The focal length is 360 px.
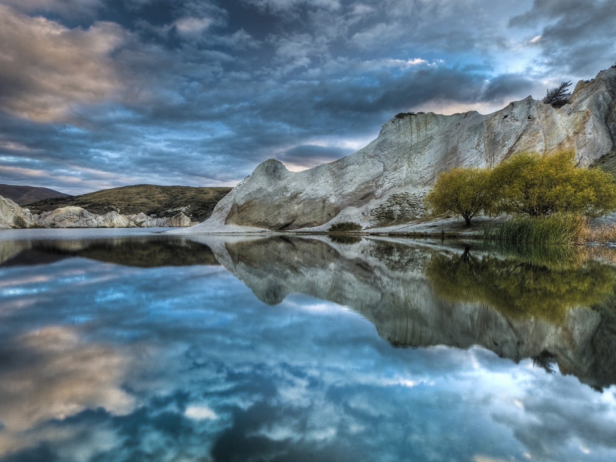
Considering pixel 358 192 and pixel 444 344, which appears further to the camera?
pixel 358 192

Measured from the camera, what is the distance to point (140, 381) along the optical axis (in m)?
3.01

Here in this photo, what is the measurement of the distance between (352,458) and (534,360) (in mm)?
2410

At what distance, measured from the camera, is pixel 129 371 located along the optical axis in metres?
3.22

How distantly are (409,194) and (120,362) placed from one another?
38853mm

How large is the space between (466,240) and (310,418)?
24442mm

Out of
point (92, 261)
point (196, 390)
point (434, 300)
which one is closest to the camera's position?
point (196, 390)

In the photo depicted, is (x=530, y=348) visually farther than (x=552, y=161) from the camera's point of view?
No

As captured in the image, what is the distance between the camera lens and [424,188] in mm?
39841

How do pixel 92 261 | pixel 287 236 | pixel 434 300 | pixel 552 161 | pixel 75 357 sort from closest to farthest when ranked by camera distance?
1. pixel 75 357
2. pixel 434 300
3. pixel 92 261
4. pixel 552 161
5. pixel 287 236

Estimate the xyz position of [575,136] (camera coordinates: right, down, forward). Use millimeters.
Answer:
(27799, -9774, 36786)

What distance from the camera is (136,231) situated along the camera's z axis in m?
52.7

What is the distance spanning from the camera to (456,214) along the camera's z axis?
1291 inches

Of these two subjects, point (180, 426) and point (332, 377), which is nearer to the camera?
point (180, 426)

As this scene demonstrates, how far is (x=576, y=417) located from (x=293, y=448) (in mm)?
1971

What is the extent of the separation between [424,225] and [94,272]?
28.9m

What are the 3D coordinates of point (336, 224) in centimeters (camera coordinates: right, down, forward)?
(321, -76, 4028)

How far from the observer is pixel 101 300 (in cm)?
630

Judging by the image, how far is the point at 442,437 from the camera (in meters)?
2.21

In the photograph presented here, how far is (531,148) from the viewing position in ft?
113

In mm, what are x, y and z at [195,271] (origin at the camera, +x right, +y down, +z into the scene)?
(-3158, 1128, 10056)

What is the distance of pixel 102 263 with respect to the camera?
39.0 feet

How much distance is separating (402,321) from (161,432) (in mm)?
3394
